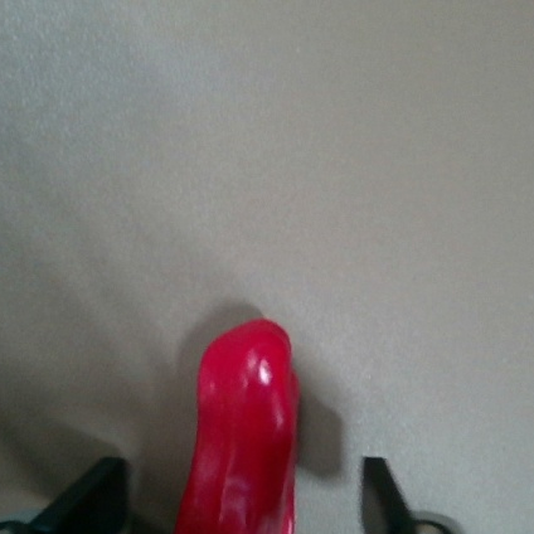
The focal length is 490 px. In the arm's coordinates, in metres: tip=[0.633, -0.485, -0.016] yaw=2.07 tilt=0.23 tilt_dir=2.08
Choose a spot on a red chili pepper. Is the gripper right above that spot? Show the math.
Red chili pepper: at (238, 466)
Where the gripper would land: (244, 492)
Offset right in the image: about -0.007 m
Offset up in the image: about 0.024 m
Image right, in the arm's axes = (cos(yaw), sin(yaw)) = (cos(2.07), sin(2.07)) = (-0.479, 0.878)
Image up, in the arm's axes = (-sin(yaw), cos(yaw)) = (-0.878, -0.479)
Move = offset right * image right + offset up * image up = -0.007 * (-0.479, 0.878) + 0.024 * (-0.878, -0.479) = (-0.018, -0.018) m
New position = tip + move = (0.633, -0.485) + (-0.018, -0.018) = (0.615, -0.503) m
Distance to move = sqrt((-0.018)^2 + (-0.018)^2) = 0.025 m
Lined up (within 0.02 m)? 0.025 >= 0.02, so no
